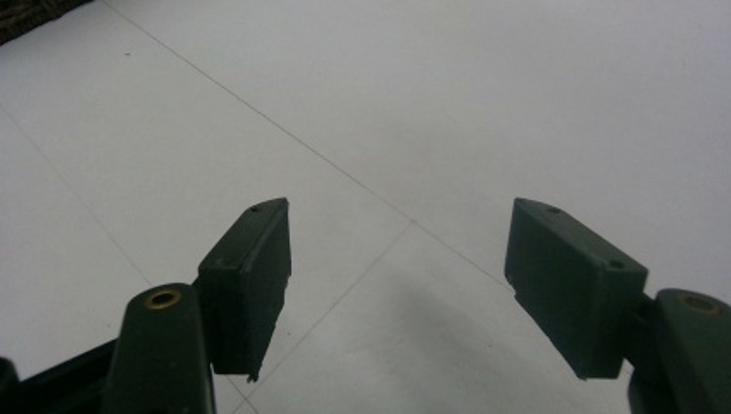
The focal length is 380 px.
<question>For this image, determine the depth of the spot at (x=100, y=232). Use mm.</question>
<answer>166</answer>
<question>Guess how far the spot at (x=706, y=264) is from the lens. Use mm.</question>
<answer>145</answer>
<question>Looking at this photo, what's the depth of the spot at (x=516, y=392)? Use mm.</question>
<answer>125</answer>
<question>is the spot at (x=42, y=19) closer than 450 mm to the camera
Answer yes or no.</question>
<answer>Yes.</answer>
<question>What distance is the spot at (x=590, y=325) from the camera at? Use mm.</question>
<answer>67</answer>
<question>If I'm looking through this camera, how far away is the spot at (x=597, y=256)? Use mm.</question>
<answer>68</answer>
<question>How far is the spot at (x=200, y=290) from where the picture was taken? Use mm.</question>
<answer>68</answer>
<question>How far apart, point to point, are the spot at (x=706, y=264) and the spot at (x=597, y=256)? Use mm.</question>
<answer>120</answer>
